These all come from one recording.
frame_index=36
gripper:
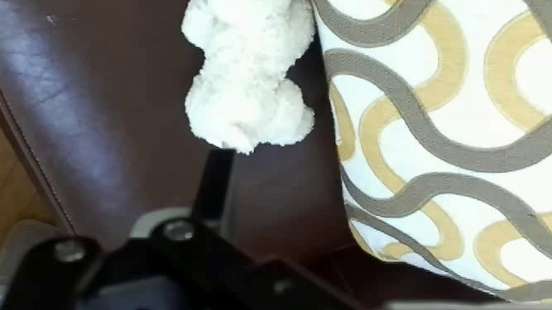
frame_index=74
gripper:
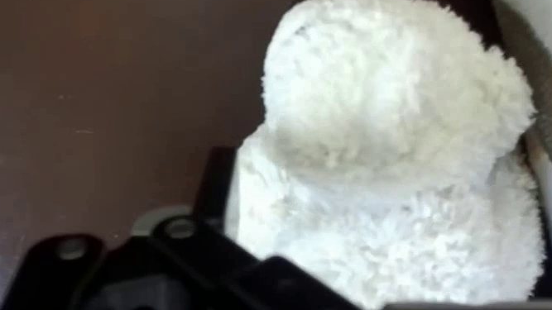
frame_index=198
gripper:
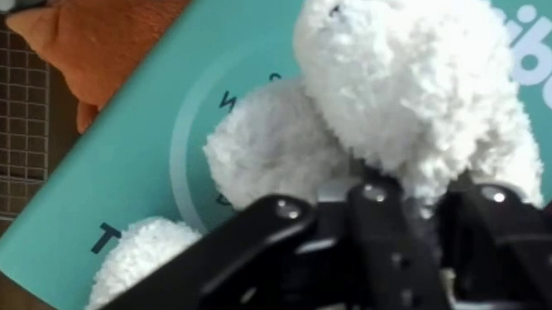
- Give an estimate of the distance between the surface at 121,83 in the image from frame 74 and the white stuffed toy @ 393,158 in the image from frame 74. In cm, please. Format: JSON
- {"result_cm": 11.1}
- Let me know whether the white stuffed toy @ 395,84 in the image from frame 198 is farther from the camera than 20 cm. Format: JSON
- {"result": false}
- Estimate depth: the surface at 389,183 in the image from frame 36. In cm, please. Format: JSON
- {"result_cm": 50.2}
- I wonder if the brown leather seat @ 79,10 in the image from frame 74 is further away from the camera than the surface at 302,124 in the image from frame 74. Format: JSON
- {"result": true}
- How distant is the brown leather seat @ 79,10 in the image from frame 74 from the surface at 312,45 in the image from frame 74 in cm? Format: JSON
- {"result_cm": 10.1}
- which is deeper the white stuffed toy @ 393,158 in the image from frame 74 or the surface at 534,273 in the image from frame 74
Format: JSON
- {"result": "surface at 534,273 in the image from frame 74"}
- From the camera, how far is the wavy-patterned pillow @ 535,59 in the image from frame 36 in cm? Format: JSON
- {"result_cm": 38.5}
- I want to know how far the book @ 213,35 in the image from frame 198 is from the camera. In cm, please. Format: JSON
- {"result_cm": 22.2}
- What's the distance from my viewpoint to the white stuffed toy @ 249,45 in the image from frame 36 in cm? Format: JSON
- {"result_cm": 46.1}
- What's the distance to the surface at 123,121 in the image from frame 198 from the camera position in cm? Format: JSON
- {"result_cm": 23.3}
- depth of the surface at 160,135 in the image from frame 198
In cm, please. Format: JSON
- {"result_cm": 23.5}
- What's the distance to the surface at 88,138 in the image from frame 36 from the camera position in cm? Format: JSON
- {"result_cm": 54.2}
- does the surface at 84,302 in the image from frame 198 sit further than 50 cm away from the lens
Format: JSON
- {"result": false}
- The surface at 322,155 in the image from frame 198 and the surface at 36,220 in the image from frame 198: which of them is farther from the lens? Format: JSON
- {"result": "surface at 36,220 in the image from frame 198"}
